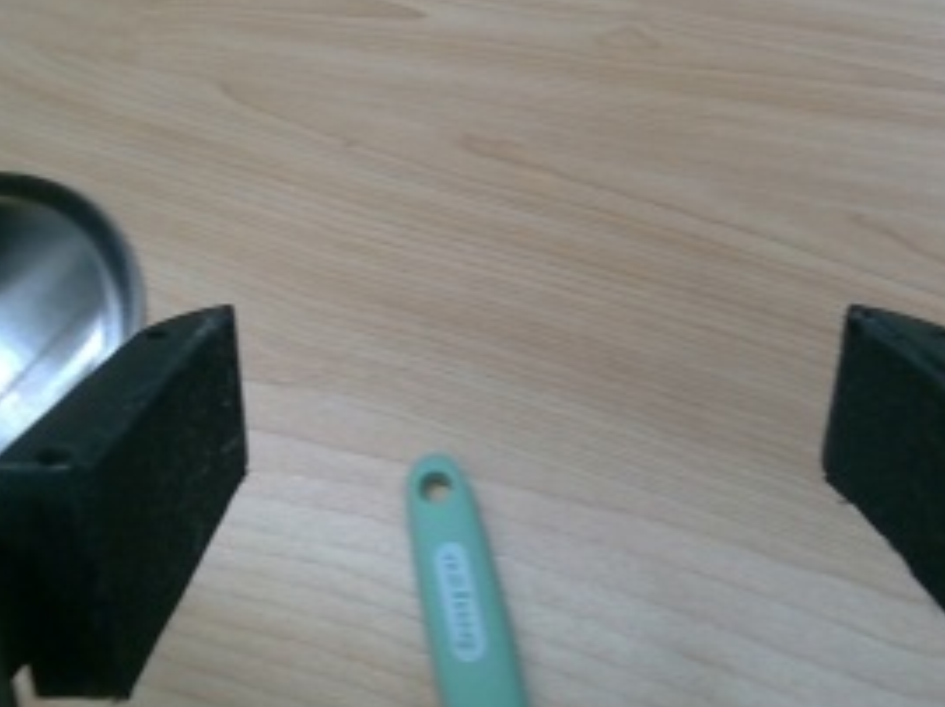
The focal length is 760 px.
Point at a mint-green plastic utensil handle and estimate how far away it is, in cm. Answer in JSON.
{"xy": [463, 596], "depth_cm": 16.2}
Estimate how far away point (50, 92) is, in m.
0.275
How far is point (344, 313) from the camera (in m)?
0.211
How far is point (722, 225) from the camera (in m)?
0.213
